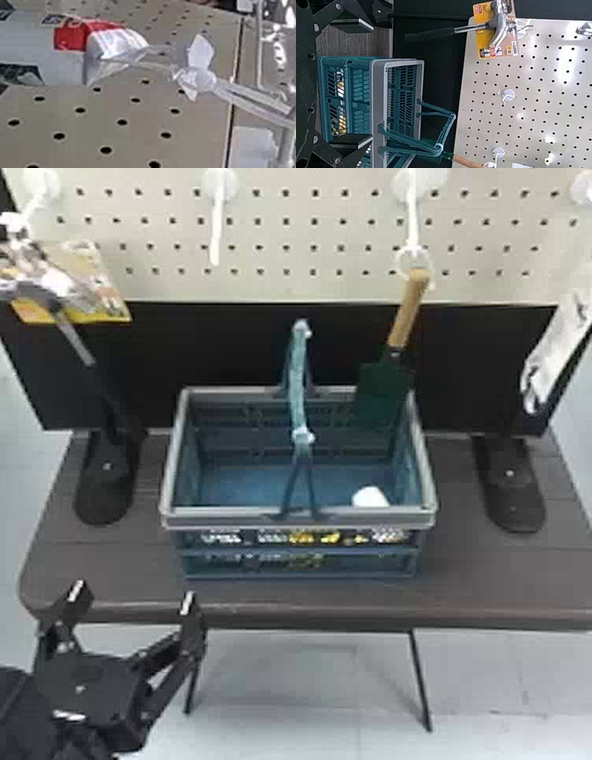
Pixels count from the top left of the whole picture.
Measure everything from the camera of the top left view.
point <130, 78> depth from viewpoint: 302 mm
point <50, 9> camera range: 404 mm
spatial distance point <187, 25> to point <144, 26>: 57 mm
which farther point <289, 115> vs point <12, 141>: Point <12, 141>
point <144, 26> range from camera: 404 mm
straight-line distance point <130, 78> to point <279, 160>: 194 mm
